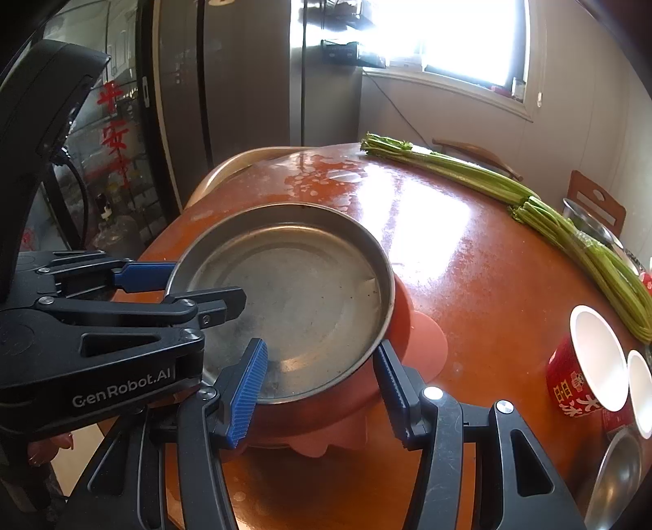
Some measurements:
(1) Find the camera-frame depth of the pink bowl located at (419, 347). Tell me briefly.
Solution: 0.125 m or so.
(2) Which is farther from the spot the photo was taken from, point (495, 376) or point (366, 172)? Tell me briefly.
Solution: Point (366, 172), by depth.
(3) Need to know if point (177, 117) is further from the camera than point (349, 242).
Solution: yep
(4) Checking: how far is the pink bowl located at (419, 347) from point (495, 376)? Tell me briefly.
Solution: roughly 0.099 m
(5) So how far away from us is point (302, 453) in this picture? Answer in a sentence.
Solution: Its depth is about 0.092 m.
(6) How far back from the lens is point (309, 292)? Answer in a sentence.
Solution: Point (309, 292) sits about 0.156 m away.
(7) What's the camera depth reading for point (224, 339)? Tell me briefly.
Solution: Depth: 0.138 m.
